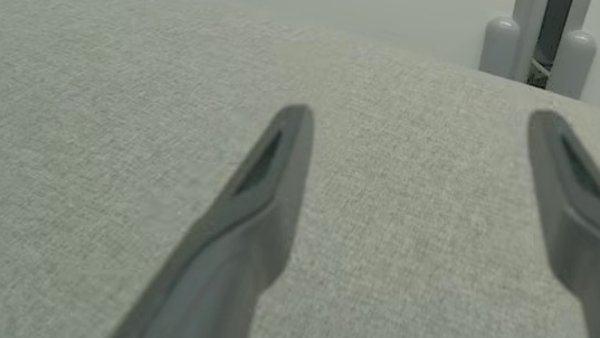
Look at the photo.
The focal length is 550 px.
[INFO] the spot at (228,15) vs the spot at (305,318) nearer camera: spot at (305,318)
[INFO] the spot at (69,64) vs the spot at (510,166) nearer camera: spot at (510,166)
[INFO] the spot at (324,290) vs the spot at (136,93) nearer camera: spot at (324,290)
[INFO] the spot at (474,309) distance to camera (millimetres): 179
